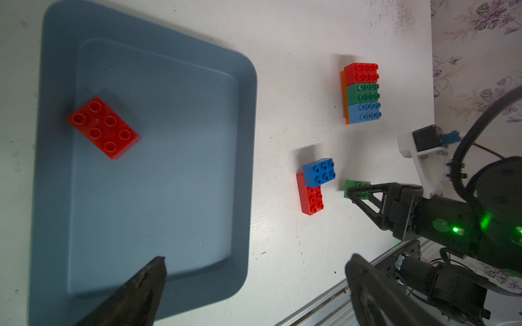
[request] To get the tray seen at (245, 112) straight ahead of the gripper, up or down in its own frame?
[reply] Up
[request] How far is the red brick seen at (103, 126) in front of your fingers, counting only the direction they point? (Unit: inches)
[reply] 4.1 in
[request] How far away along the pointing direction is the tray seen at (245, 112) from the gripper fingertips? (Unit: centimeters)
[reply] 18.1 cm
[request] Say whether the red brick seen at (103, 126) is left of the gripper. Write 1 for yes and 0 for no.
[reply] 1
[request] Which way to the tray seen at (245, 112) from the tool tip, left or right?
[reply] Left
